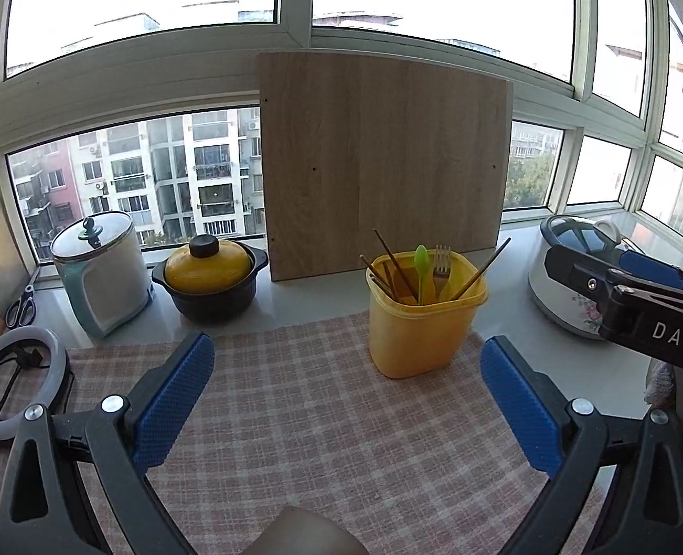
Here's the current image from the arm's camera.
Prompt: What's the range from the camera to the point at x=308, y=418?
Response: Roughly 37.4cm.

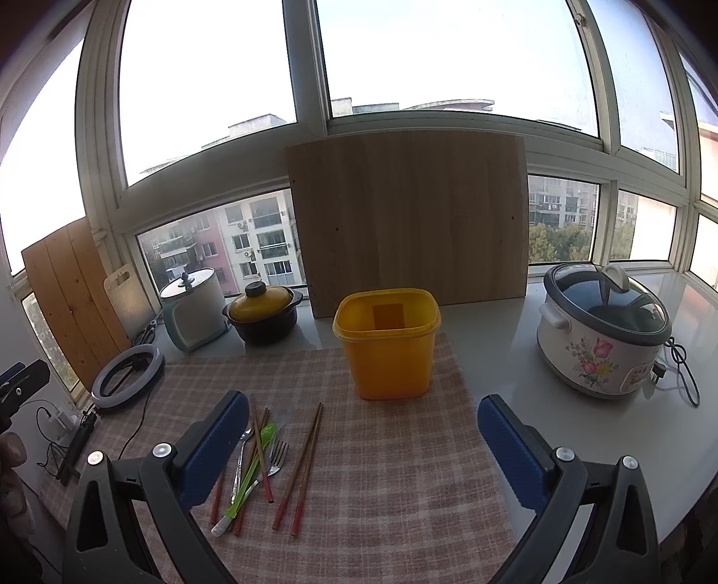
Prompt: What's the range from the camera to the point at x=183, y=260?
Response: Roughly 74.8cm.

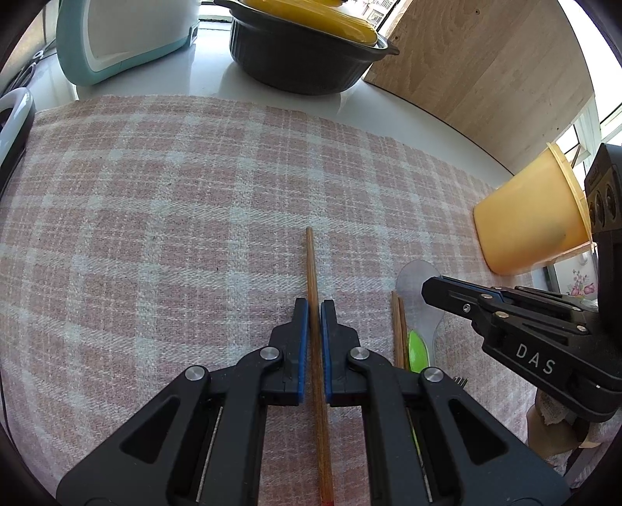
Prompt: What's the range from the camera to the point at x=138, y=246?
Response: Roughly 10.4cm.

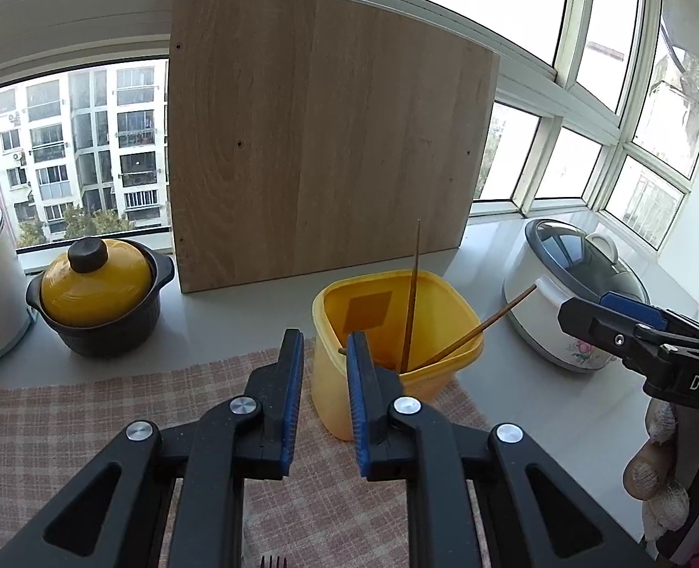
Prompt: What's the range from the camera to the point at x=244, y=471?
Response: Roughly 6.7cm.

